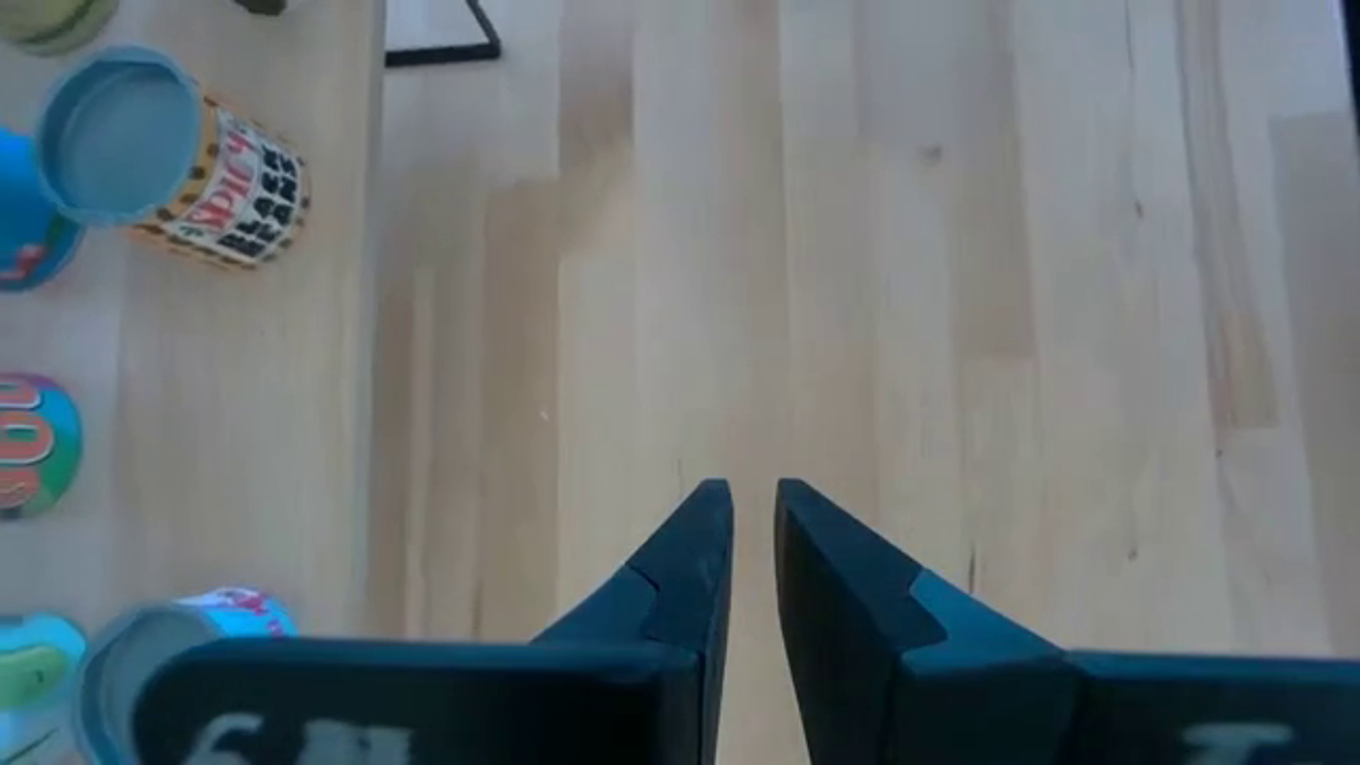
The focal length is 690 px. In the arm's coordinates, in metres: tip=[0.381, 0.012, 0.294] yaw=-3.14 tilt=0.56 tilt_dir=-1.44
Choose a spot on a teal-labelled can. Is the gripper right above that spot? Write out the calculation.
Teal-labelled can: at (39, 234)
Going straight down, the gripper lands at: (747, 525)
Error right in the picture ≈ -0.290 m
Error up in the picture ≈ 0.115 m
Picture right, in the arm's axes = (cos(yaw), sin(yaw)) = (cos(-3.14), sin(-3.14)) = (-1.000, -0.002)
Picture up, in the arm's axes = (-sin(yaw), cos(yaw)) = (0.002, -1.000)
Move = error right × picture right + error up × picture up = -0.290 × (-1.000, -0.002) + 0.115 × (0.002, -1.000) = (0.290, -0.114) m
New position = tip + move = (0.381, 0.012) + (0.290, -0.114) = (0.671, -0.102) m
Length of the move = √(0.290² + (-0.114)²) = 0.312 m
Lined up (within 0.02 m)? 0.312 ≥ 0.02, so no
